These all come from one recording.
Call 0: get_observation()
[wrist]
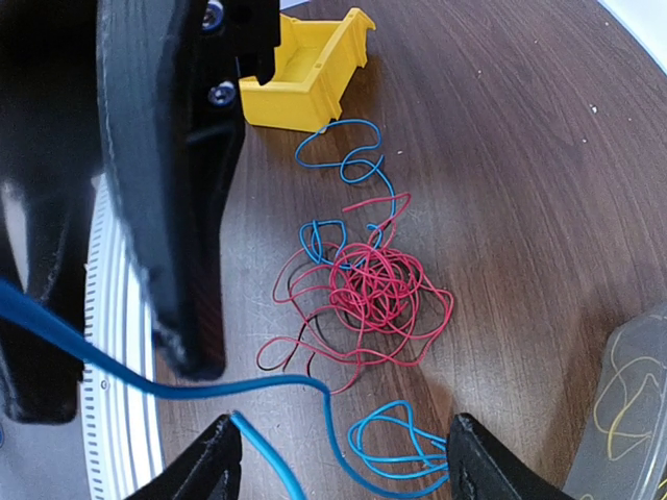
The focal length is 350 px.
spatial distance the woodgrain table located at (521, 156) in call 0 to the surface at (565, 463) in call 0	0.280 m
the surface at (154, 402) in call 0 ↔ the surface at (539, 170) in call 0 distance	0.444 m
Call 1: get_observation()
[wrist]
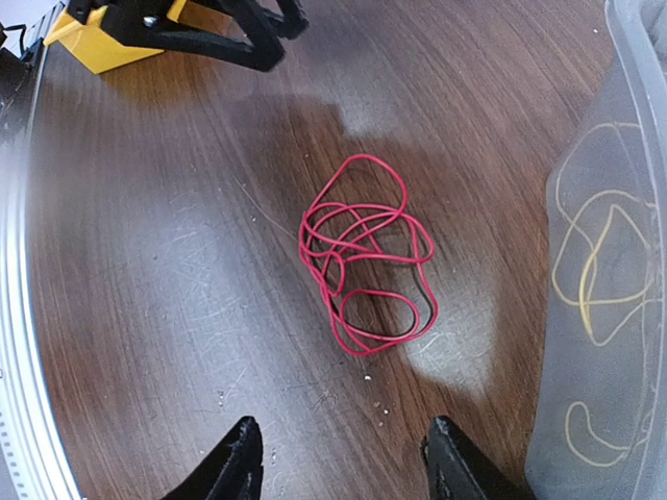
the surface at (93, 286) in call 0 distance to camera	0.373 m
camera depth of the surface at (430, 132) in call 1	0.210 m
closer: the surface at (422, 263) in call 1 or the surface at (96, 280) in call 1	the surface at (422, 263) in call 1
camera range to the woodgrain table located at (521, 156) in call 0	0.307 m
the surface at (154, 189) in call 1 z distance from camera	0.238 m
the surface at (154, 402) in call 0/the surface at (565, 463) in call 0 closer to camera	the surface at (565, 463) in call 0
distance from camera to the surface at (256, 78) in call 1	0.244 m
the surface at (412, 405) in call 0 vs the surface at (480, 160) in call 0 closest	the surface at (412, 405) in call 0
